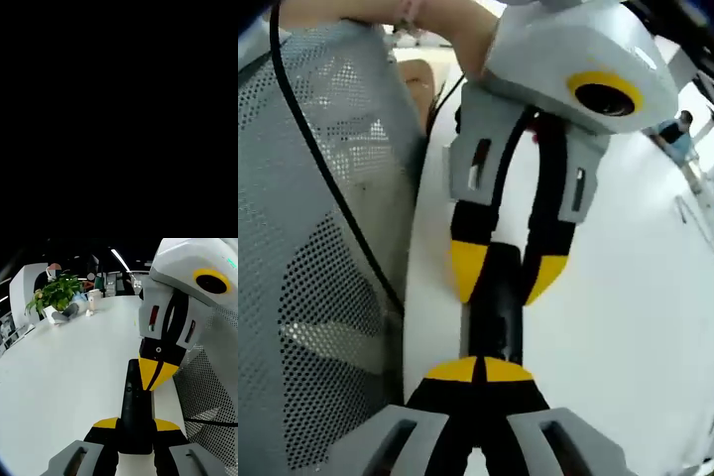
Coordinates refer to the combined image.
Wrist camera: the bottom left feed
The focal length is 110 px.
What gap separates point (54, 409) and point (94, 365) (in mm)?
114

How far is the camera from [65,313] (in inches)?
21.10

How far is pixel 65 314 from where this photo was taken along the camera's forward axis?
537 millimetres

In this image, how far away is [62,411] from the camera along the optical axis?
0.131 meters

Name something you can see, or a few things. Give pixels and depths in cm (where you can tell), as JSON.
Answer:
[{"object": "potted plant", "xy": [56, 291]}, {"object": "white table", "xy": [61, 377], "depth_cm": 19.1}, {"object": "cup", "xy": [94, 296], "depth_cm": 52.1}, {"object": "long black remote control", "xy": [134, 407], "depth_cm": 10.7}]

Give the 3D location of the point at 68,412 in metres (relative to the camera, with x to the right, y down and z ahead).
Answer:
(-0.079, 0.078, 0.131)

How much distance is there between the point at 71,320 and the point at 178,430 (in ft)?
2.057

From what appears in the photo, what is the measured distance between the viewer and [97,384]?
0.552ft

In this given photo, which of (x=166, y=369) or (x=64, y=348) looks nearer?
(x=166, y=369)

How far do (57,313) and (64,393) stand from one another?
1.478 feet

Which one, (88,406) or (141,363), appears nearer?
(141,363)

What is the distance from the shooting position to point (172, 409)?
0.116 meters

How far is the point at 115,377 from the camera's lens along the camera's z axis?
0.175 m

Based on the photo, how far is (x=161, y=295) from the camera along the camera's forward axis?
3.13 inches

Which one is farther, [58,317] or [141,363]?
[58,317]

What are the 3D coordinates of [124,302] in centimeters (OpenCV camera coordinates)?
(2.7, -43.6, 78.1)

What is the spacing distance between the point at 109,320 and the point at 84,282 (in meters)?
2.442

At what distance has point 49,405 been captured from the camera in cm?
14.0
